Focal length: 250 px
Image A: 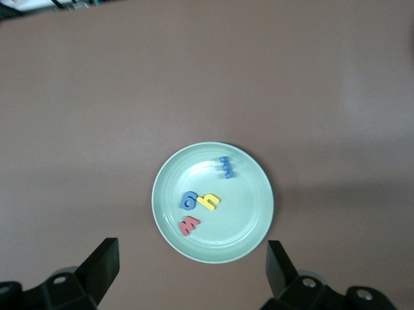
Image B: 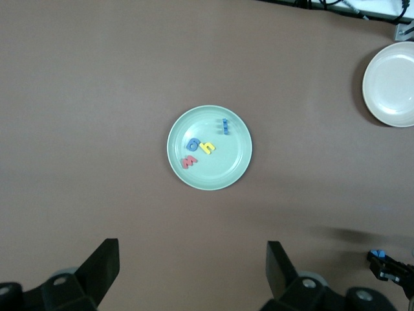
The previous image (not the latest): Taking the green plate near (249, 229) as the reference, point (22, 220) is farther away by 0.08 m.
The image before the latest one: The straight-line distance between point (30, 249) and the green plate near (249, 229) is 0.44 m.
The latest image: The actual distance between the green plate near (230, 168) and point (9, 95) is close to 0.56 m.
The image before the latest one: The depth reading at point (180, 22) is 0.43 m.
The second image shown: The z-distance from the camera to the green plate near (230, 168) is 0.61 m.
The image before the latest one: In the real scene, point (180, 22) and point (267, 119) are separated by 0.22 m, point to point.
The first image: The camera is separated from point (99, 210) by 0.47 m.
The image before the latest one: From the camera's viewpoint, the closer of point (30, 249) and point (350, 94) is point (350, 94).
